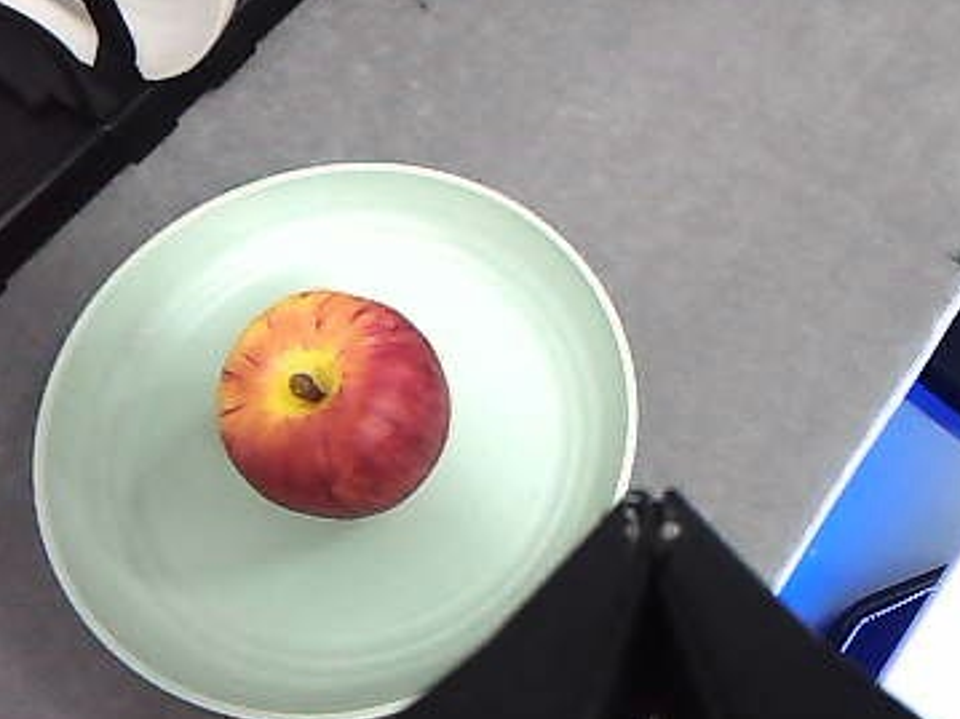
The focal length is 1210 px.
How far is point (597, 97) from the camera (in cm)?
49.9
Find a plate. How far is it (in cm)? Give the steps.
Position in the image: (266, 613)
Edge pixels: (109, 646), (536, 219)
Size in the image = sqrt((536 - 109)^2 + (646 - 219)^2) = 604 px
Real size ≈ 19.7 cm
Distance = focal length * real size / size in the image = 1210 * 19.7 / 604 = 39.5 cm
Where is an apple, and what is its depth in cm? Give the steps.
Position in the image: (330, 394)
Edge pixels: (223, 368), (443, 441)
Size in the image = sqrt((443 - 223)^2 + (441 - 368)^2) = 232 px
Real size ≈ 7.2 cm
Distance = focal length * real size / size in the image = 1210 * 7.2 / 232 = 37.6 cm
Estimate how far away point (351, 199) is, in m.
0.455
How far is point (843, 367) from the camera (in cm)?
45.1
